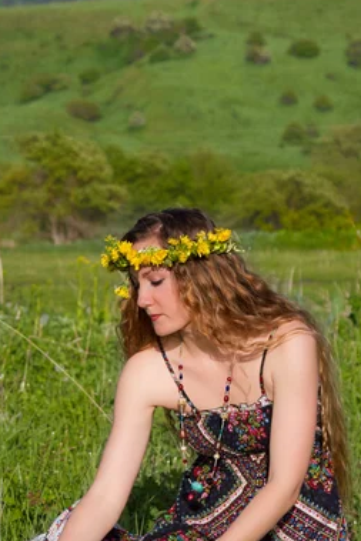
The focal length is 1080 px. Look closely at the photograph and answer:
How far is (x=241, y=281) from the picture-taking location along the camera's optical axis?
3.16m

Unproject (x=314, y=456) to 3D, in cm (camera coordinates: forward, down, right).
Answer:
(319, 55, 40)

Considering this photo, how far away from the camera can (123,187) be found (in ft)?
183

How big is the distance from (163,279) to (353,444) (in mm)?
1765

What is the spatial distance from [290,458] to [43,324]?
13.9 feet

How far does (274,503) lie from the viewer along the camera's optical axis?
2.88 metres

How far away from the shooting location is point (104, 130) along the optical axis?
257ft

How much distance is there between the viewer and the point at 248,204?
51051 mm

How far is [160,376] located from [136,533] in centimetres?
81

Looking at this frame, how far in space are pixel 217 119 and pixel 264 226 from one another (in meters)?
32.7

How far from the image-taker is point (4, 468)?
4141 millimetres

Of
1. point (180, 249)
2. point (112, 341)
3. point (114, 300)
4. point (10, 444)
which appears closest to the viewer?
point (180, 249)

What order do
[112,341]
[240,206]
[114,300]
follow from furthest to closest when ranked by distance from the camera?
1. [240,206]
2. [114,300]
3. [112,341]

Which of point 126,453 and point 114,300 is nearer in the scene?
point 126,453

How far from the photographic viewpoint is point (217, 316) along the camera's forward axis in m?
3.04

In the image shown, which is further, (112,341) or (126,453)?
(112,341)

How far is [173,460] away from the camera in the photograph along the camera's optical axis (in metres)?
4.50

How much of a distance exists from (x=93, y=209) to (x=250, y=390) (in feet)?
160

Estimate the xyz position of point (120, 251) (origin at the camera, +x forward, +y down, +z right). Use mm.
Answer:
(3115, -53, -173)

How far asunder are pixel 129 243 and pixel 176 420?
76 centimetres

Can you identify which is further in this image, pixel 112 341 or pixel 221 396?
pixel 112 341

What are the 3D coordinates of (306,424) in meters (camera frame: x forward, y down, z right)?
(2.94, 0.42, 0.34)

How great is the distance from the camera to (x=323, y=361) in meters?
3.14
